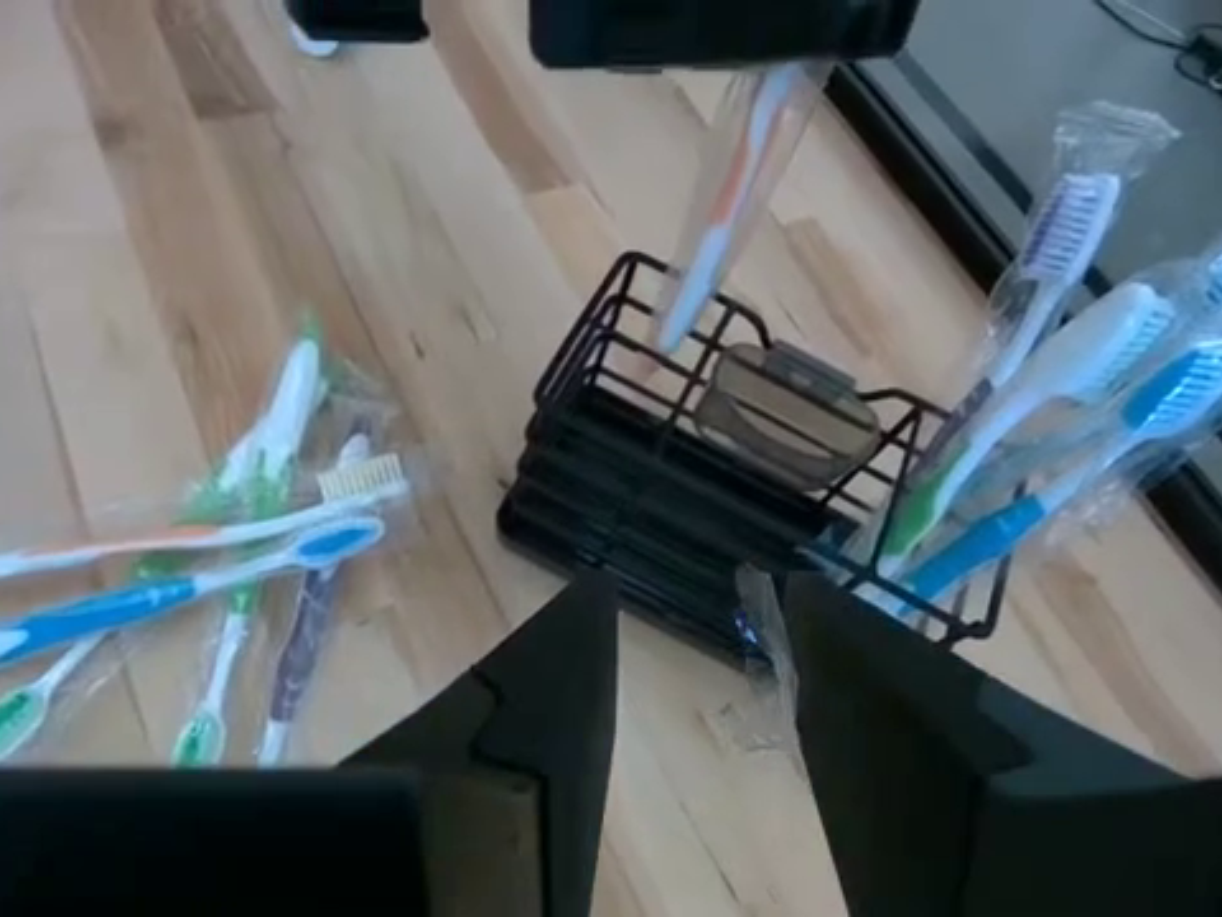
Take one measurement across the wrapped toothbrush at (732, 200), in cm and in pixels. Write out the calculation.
Real size ≈ 1.9 cm
Endpoints: (695, 186), (764, 213)
Size in pixels = √((764 - 695)² + (213 - 186)²) = 74 px
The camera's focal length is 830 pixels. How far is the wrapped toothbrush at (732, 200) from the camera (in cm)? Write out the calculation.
Depth = focal length × real size / size in pixels = 830 × 1.9 / 74 = 21.3 cm
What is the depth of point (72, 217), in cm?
35.3
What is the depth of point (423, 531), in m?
0.322
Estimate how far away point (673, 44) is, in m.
0.181
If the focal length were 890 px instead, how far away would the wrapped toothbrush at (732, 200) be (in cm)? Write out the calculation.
Depth = focal length × real size / size in pixels = 890 × 1.9 / 74 = 22.9 cm
